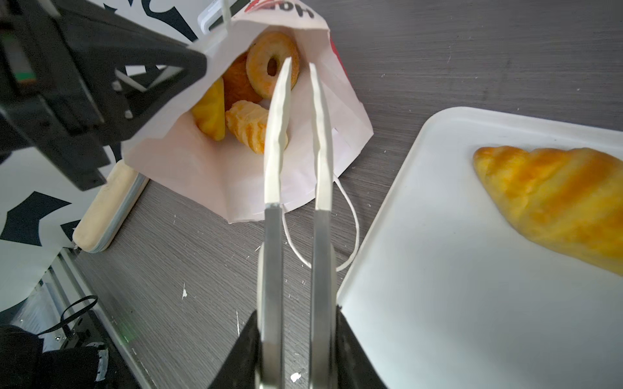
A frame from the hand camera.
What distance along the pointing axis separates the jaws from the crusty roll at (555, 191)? 0.080m.
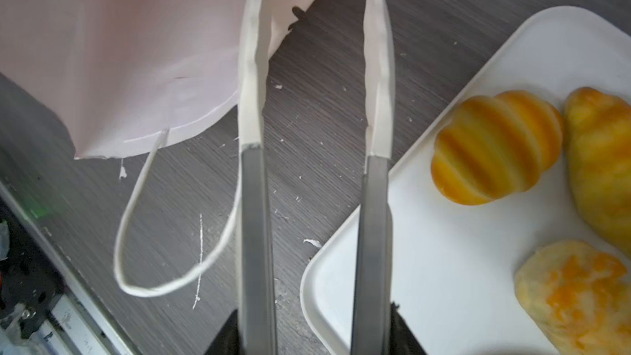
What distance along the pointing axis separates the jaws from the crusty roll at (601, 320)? 0.052m.
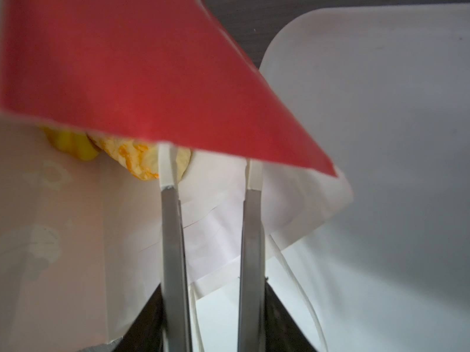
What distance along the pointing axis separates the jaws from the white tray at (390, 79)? 0.080m.
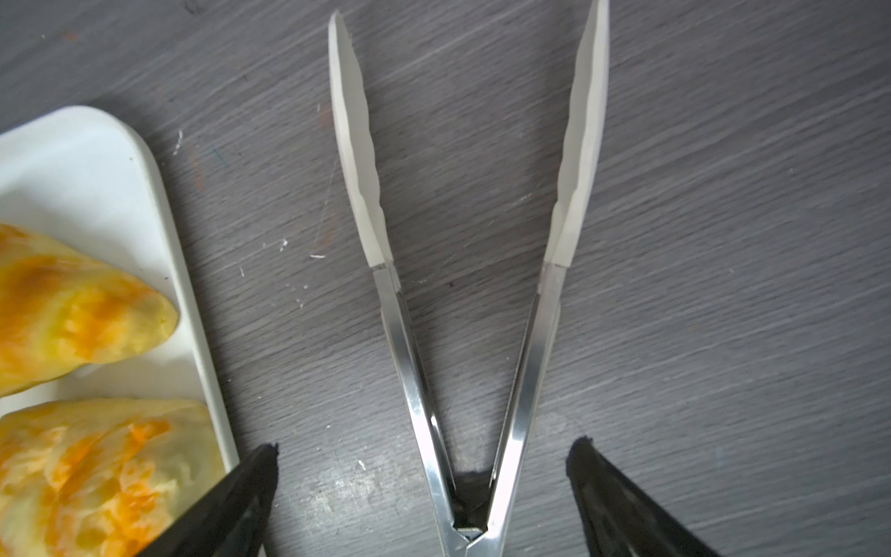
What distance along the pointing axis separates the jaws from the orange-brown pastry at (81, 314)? 0.054m.
